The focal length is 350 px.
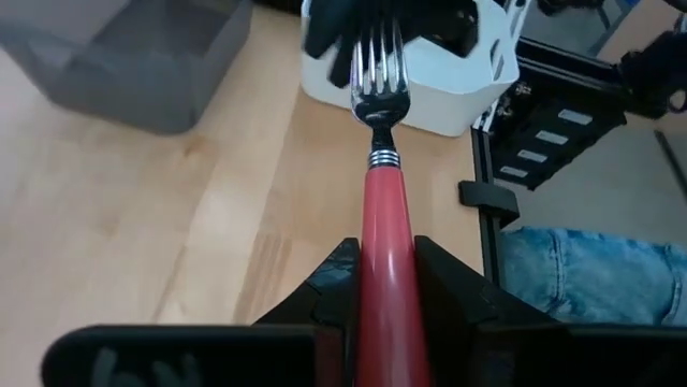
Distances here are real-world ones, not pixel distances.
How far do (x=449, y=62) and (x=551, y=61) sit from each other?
6.34 inches

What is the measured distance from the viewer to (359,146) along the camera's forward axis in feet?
1.07

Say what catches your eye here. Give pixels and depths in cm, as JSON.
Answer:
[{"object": "red-handled fork", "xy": [383, 219], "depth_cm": 10.0}]

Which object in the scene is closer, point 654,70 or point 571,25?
point 654,70

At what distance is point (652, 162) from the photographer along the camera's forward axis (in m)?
1.82

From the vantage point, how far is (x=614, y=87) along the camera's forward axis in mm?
448

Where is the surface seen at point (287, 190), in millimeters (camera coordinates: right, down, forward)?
(-49, -5, 288)

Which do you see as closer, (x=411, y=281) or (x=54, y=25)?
(x=411, y=281)

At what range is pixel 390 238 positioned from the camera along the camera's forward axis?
0.09 meters

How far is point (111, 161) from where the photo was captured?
26.7 cm

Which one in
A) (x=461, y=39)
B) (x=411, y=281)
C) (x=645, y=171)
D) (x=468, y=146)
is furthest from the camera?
(x=645, y=171)

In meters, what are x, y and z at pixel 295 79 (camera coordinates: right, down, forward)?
(-0.052, -0.121, 0.357)

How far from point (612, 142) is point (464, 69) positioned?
76.48 inches

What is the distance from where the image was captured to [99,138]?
27.5 cm

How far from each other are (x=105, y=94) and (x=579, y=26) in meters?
2.95

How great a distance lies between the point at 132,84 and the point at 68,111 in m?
0.09

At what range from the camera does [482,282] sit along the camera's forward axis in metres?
0.07

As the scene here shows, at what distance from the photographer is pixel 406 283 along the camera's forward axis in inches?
3.34
